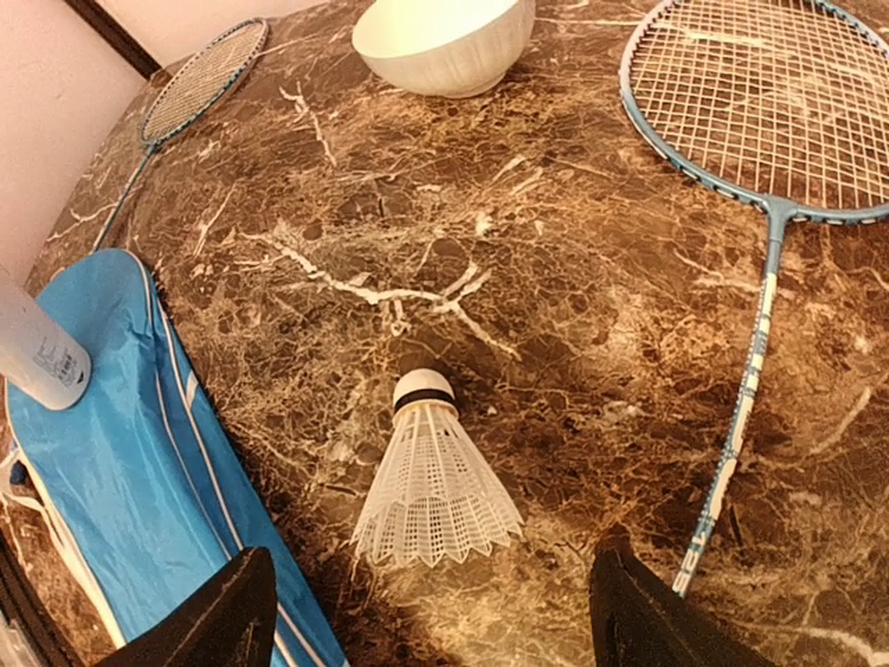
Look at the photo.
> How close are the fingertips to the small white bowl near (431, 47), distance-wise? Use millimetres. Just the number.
245
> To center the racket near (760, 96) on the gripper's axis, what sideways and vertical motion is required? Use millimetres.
190 to the right, 123 up
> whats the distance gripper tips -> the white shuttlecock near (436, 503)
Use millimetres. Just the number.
101
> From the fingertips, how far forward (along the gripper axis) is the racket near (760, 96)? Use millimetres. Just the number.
186
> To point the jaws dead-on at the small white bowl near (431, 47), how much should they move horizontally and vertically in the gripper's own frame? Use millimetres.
1 to the left, 130 up
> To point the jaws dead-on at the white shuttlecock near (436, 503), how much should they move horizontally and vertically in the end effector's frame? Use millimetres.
1 to the right, 60 down
